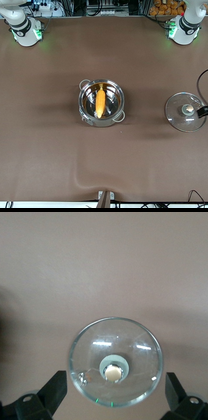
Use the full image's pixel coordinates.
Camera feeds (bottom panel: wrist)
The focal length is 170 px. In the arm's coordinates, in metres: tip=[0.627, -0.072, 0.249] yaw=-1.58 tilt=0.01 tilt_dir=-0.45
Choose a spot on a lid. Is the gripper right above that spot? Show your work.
Lid: at (115, 342)
Spot straight below the gripper: (122, 335)
Gap right in the picture ≈ -0.017 m
Gap up in the picture ≈ -0.017 m
Picture right, in the arm's axes = (cos(yaw), sin(yaw)) = (cos(-1.58), sin(-1.58)) = (-0.009, -1.000)
Picture up, in the arm's axes = (-sin(yaw), cos(yaw)) = (1.000, -0.009)
Move = gap right * picture right + gap up * picture up = -0.017 * (-0.009, -1.000) + (-0.017) * (1.000, -0.009) = (-0.017, 0.017) m
Target = tip + move = (0.627, -0.072) + (-0.017, 0.017) = (0.610, -0.055) m
Distance to move = sqrt((-0.017)^2 + 0.017^2) = 0.024 m
Lined up (within 0.02 m)? 0.024 >= 0.02, so no
